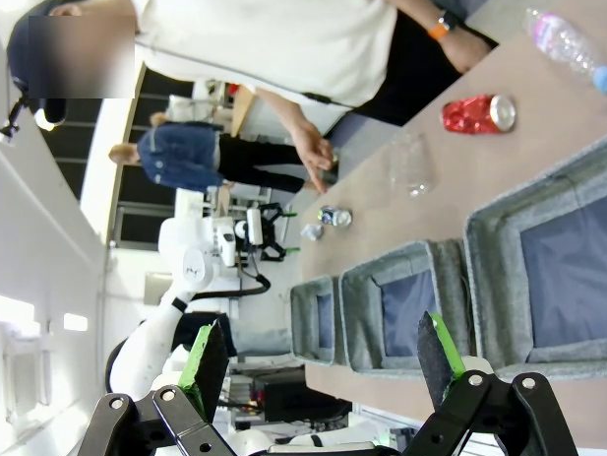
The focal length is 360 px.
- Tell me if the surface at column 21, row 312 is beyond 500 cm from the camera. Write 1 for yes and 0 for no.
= 0
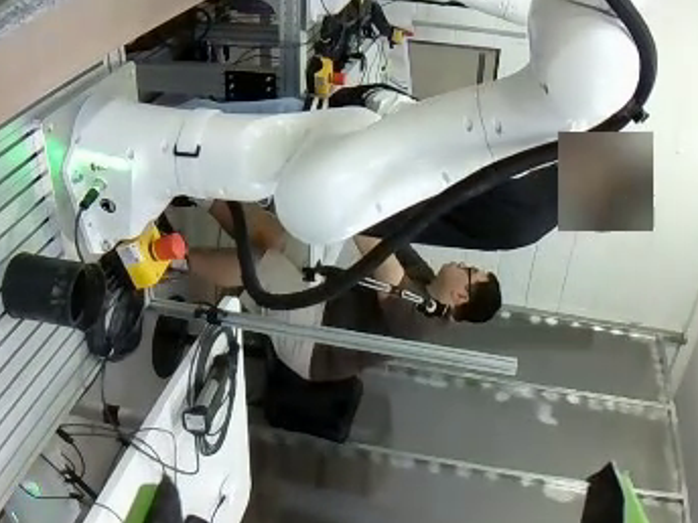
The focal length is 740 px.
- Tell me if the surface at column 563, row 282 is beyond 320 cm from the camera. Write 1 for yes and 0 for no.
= 1
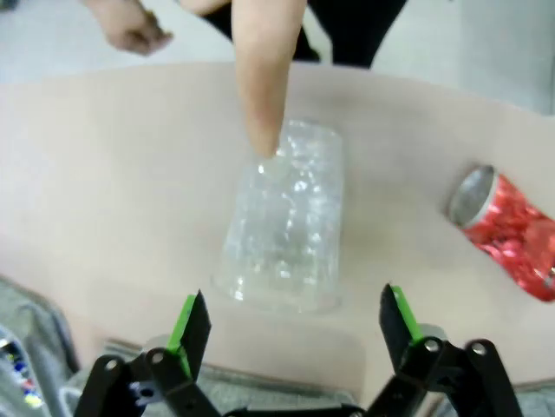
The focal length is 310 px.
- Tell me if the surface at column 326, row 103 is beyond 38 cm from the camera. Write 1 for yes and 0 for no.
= 0
